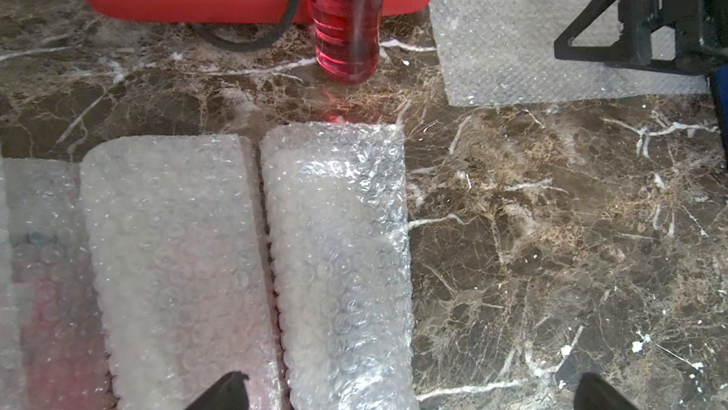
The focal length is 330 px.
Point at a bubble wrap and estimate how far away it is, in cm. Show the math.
Pixel: (332, 167)
Opposite edges: (279, 321), (411, 304)
Apparent span = √((411 − 279)² + (321 − 304)²) = 133 px
Real span ≈ 7.7 cm
Distance = focal length × real span / apparent span = 330 × 7.7 / 133 = 19.1 cm
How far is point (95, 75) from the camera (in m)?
0.25
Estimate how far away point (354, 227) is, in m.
0.20
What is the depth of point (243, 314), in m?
0.17
